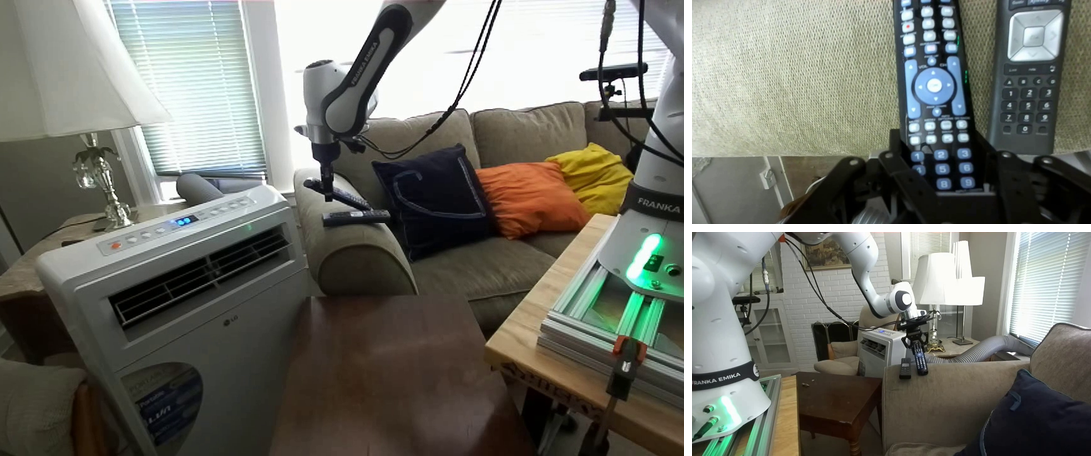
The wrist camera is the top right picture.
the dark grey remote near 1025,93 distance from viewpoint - 17.5 cm
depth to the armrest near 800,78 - 24.2 cm
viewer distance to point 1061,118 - 20.1 cm
